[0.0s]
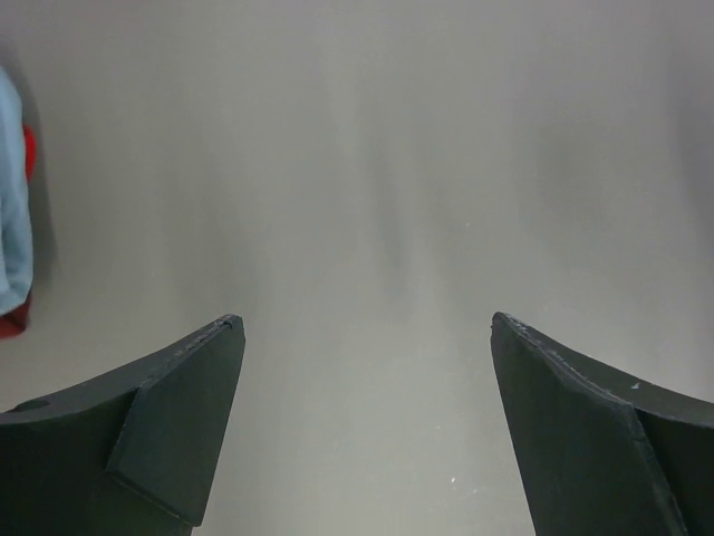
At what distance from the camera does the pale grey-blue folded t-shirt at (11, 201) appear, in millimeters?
The camera is 289 millimeters from the pale grey-blue folded t-shirt at (11, 201).

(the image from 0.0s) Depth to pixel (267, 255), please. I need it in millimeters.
Looks like 350 millimeters.

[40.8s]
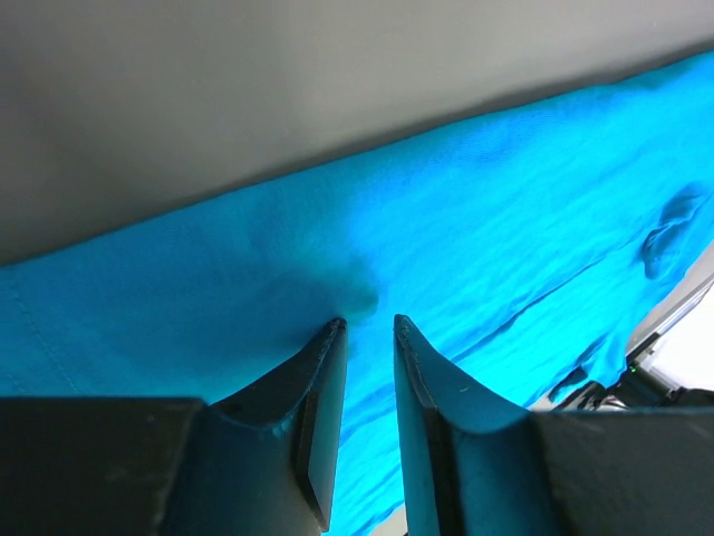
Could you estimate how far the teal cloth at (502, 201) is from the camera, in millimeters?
About 168 millimeters.

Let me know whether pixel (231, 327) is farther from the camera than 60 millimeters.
yes

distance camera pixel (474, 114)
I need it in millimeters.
I'd estimate 130 millimeters.

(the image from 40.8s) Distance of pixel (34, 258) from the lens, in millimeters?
I'd estimate 79 millimeters.

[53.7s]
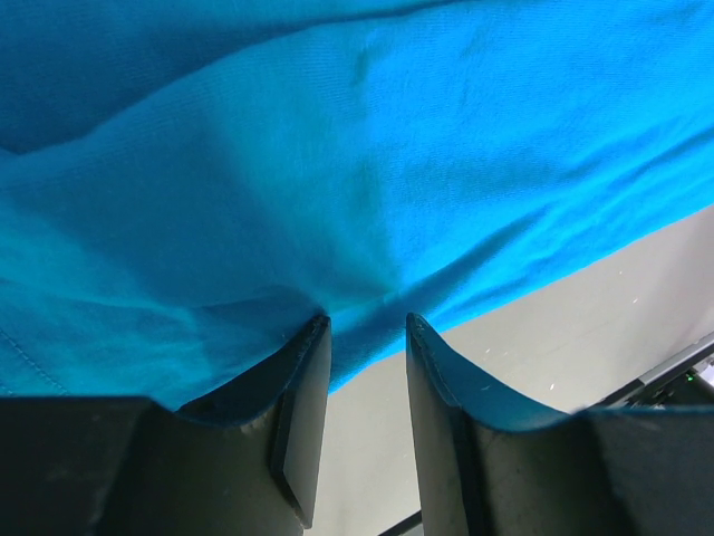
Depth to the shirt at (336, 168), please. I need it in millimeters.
Its depth is about 116 millimeters.

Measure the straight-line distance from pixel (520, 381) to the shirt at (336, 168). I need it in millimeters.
I get 232 millimeters.

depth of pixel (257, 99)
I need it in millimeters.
It's roughly 94 millimeters from the lens.

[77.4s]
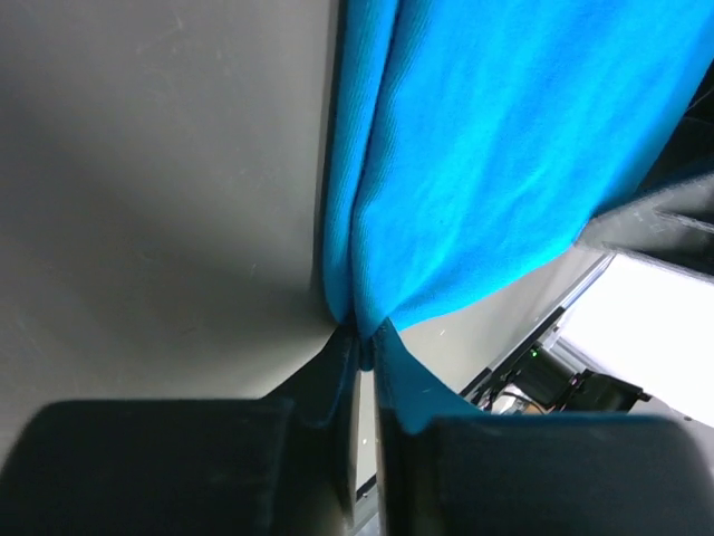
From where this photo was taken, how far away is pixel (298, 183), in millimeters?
It's about 90 millimeters away.

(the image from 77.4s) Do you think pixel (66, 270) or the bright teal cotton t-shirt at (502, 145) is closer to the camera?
Closer: pixel (66, 270)

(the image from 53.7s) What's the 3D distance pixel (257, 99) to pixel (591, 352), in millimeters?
approx 328 millimeters

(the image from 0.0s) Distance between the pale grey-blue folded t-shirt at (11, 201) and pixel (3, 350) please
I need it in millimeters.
The distance is about 119 millimeters.

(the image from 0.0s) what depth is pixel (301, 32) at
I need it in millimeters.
Around 362 millimeters.

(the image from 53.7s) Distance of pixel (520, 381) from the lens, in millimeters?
Estimated at 291 millimeters.

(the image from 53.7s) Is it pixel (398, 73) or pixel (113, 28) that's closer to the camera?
Pixel (113, 28).

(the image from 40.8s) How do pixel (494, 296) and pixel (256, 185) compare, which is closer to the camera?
Closer: pixel (256, 185)

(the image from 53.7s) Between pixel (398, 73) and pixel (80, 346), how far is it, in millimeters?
roughly 108 millimeters

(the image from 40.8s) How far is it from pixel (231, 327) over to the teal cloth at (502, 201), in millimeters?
It's about 111 millimeters.

